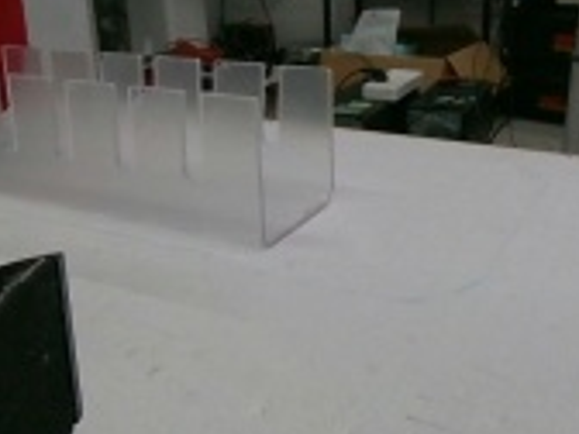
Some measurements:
Work out how far the spot at (x=108, y=225) is from the spot at (x=184, y=80). Give it in millimetres. A rough figure will do. Answer in a sentence.
The actual distance between the spot at (x=108, y=225) and the spot at (x=184, y=80) is close to 83 millimeters.
How much distance separates the camera from the spot at (x=108, y=225)? Give it in millimetres. A rough figure will do. Answer in a sentence.
The camera's distance to the spot at (x=108, y=225) comes out to 362 millimeters.
Is the spot at (x=260, y=318) set back farther from the camera than the spot at (x=504, y=163)? Write 1 for yes and 0 for no.
0
